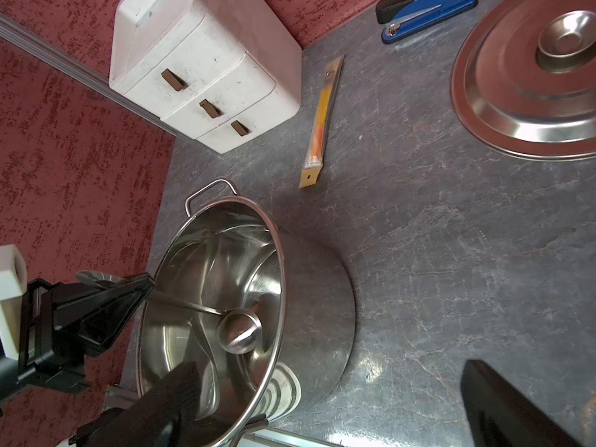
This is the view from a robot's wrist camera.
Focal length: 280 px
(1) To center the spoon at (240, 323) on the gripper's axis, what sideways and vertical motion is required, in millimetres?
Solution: To line the gripper up with the spoon at (240, 323) in its own frame, it should move 143 mm left and 258 mm down.
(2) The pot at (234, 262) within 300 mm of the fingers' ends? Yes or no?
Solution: No
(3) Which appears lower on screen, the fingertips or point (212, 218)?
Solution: The fingertips are lower in the image.
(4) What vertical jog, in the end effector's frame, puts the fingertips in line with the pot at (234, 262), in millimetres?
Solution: In gripper coordinates, the vertical correction needed to align with the pot at (234, 262) is 190 mm down.
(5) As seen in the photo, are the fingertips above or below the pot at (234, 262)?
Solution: The fingertips appear below the pot at (234, 262) in the photo.
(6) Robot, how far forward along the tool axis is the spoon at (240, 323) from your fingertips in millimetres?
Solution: The remaining forward travel before the fingers are even with the spoon at (240, 323) is 276 mm.
